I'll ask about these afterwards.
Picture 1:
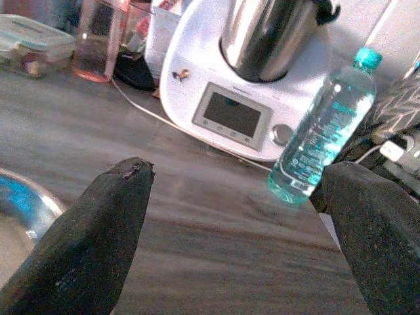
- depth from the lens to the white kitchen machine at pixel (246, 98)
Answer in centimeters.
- The camera is 46.6 centimeters from the white kitchen machine at pixel (246, 98).
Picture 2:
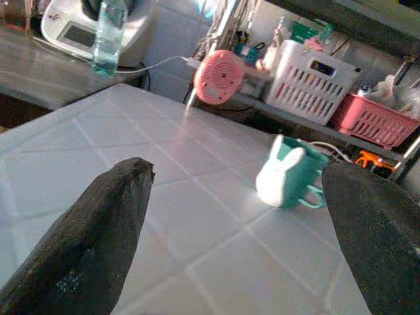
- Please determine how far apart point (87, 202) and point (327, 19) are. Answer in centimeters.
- approx 106.2 centimeters
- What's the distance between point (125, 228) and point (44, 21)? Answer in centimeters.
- Roughly 100.2 centimeters in a straight line.
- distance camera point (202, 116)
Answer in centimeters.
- About 74.5 centimeters from the camera.
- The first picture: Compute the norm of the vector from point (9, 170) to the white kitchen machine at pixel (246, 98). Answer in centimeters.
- The distance is about 35.3 centimeters.
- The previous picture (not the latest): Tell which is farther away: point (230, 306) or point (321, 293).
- That's point (321, 293).
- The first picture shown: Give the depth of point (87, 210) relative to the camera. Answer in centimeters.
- 6.5 centimeters, roughly.
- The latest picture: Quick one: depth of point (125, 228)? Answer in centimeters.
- Approximately 7.6 centimeters.
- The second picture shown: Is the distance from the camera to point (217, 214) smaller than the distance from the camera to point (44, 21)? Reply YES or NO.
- YES
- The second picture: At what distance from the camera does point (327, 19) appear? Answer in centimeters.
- I'd say 91.0 centimeters.
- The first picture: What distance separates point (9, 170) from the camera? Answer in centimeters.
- Depth: 23.7 centimeters.
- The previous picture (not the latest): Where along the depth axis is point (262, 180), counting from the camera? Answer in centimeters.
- 43.1 centimeters from the camera.
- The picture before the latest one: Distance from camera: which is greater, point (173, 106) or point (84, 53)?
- Point (84, 53), by depth.
